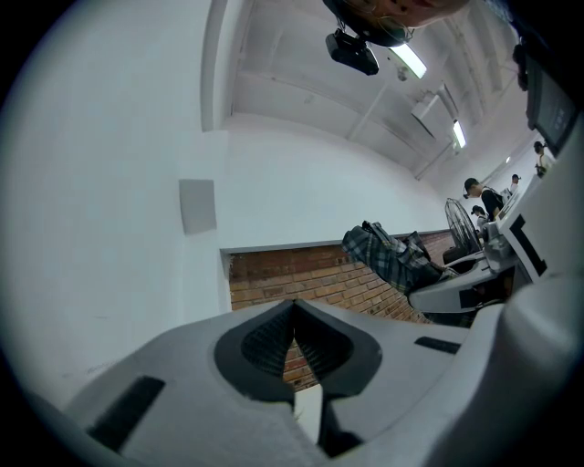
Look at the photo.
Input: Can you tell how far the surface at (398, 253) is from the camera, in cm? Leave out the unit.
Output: 14.3
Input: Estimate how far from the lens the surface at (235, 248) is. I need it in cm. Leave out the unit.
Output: 62.9
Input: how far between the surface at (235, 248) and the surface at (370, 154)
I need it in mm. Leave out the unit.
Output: 2474
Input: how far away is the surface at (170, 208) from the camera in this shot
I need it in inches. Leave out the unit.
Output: 15.6
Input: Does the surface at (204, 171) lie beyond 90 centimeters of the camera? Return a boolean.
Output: False
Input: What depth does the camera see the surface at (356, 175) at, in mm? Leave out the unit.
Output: 1342
